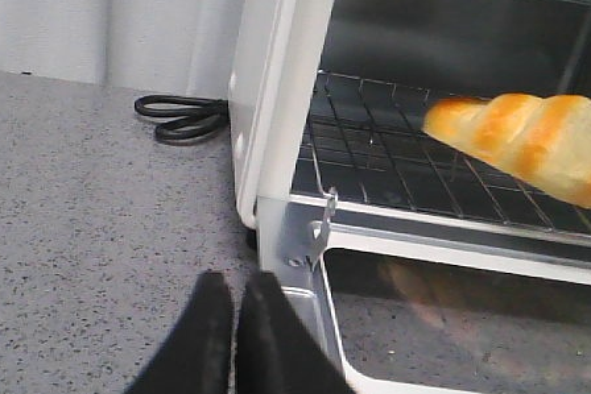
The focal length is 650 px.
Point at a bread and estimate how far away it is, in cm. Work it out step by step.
Location: (586, 150)
Opposite edges: (538, 187), (562, 95)
Apparent size = √((562 - 538)² + (187 - 95)²) = 95 px
Physical size ≈ 5.2 cm
Depth = focal length × physical size / apparent size = 650 × 5.2 / 95 = 35.6 cm
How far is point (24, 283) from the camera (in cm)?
33.2
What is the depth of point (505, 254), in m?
0.360
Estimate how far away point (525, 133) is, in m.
0.341
